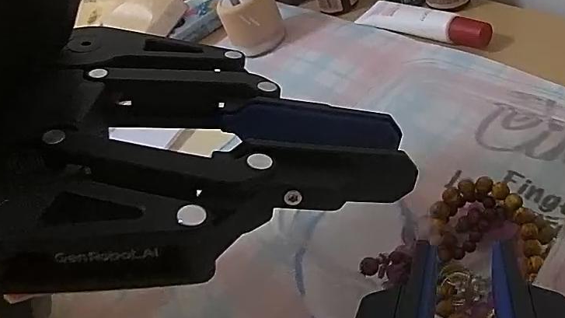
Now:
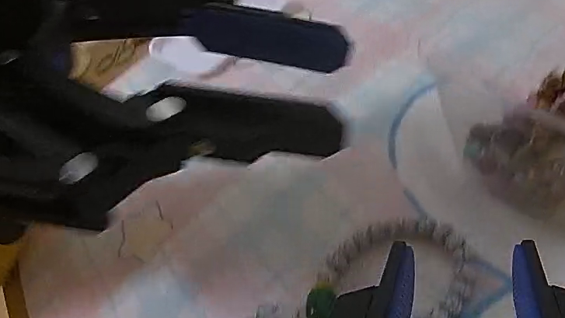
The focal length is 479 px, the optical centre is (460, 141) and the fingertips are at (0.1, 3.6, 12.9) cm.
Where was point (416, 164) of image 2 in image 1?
[323, 290]
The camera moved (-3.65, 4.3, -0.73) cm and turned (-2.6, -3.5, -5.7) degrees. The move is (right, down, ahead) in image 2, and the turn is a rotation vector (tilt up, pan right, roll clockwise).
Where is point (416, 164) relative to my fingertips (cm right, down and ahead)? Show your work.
Match in image 1: (323, 290)
Lens distortion: too large to triangulate
Depth by eye ≈ 22.0 cm
Right of the camera = (x - centre x) × depth / focal length = (416 - 460) × 22.0 / 479 = -2.0 cm
Down from the camera = (y - centre y) × depth / focal length = (164 - 141) × 22.0 / 479 = 1.1 cm
Offset = (right, down, depth) - fingertips = (-2.0, 1.1, 22.0) - (0.1, 3.6, 12.9) = (-2.1, -2.5, 9.1) cm
Would closing now pinch that exact spot? no
